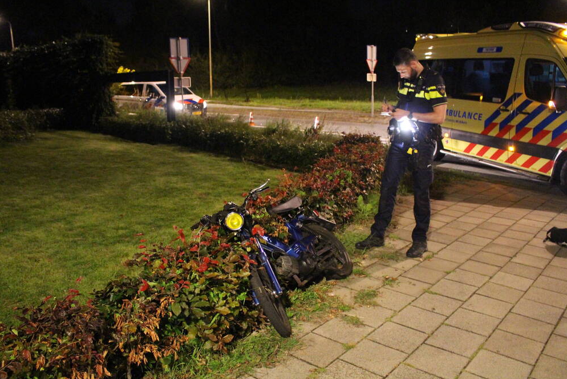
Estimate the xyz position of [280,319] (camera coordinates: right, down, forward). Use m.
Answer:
(-0.02, 0.92, 3.71)

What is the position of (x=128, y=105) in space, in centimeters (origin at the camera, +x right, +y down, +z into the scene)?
(-574, -310, 1925)

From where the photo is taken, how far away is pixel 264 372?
11.0 ft

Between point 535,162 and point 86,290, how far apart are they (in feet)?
23.6

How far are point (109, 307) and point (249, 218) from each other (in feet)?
4.21

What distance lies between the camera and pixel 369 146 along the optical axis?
7.83 meters

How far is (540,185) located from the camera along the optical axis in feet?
29.1

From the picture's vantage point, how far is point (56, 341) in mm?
2701

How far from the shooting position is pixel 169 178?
32.4 feet

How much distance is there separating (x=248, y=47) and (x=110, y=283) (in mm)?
44661

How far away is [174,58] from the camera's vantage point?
12.6m

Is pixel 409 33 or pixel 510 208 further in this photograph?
pixel 409 33

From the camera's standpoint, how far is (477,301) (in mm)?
4380

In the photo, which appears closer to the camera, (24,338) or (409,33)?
(24,338)

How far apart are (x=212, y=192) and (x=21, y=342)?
621 cm

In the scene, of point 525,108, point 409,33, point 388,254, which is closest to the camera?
point 388,254

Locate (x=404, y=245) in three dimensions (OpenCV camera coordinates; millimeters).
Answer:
(1339, 617, 5784)

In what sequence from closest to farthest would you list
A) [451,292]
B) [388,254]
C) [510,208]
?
[451,292] → [388,254] → [510,208]

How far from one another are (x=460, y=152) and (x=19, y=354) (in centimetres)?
902

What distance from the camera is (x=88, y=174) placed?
1021 cm

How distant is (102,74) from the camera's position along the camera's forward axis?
17201mm

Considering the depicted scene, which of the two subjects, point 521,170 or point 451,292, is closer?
point 451,292

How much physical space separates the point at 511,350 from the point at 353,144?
198 inches
